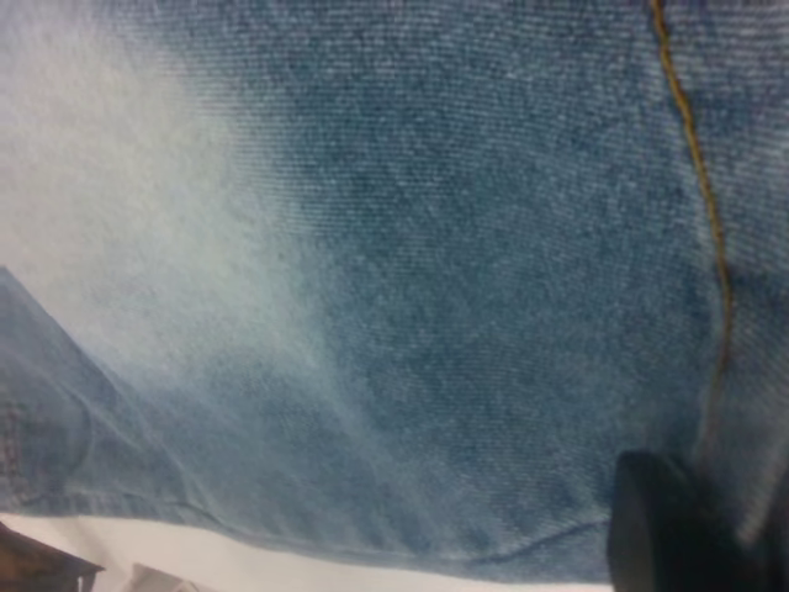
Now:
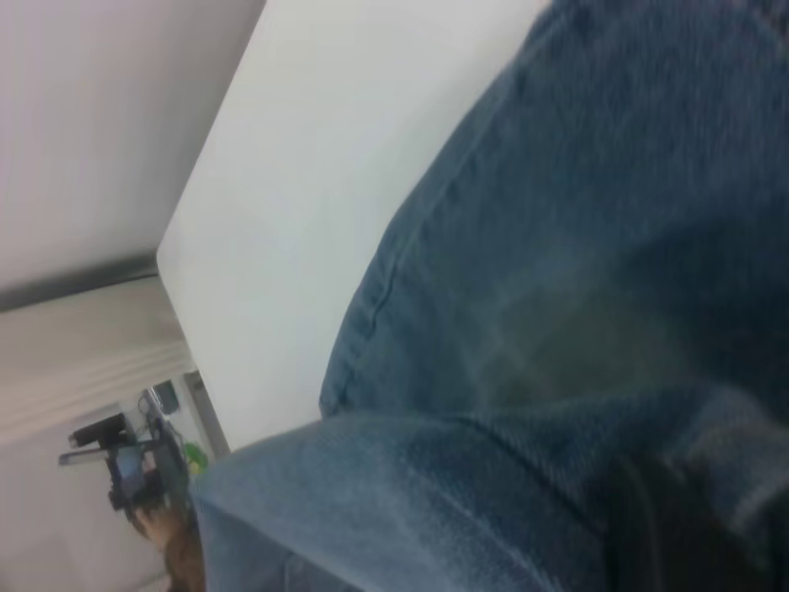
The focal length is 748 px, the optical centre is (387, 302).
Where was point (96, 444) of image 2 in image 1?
out of view
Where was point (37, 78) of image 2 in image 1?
out of view
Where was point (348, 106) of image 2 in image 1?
out of view
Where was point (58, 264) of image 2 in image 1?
out of view
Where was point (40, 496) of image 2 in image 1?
out of view
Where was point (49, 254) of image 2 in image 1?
out of view
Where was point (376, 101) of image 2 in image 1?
out of view
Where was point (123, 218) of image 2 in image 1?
out of view
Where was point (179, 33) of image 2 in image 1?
out of view
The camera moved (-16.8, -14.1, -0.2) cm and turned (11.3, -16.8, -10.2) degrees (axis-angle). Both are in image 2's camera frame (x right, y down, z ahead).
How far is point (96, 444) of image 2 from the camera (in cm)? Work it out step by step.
Same point in image 1: out of view, so can't triangulate
Estimated depth ≈ 256.8 cm
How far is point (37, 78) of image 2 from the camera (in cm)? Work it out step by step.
Same point in image 1: out of view, so can't triangulate
Estimated depth ≈ 51.2 cm
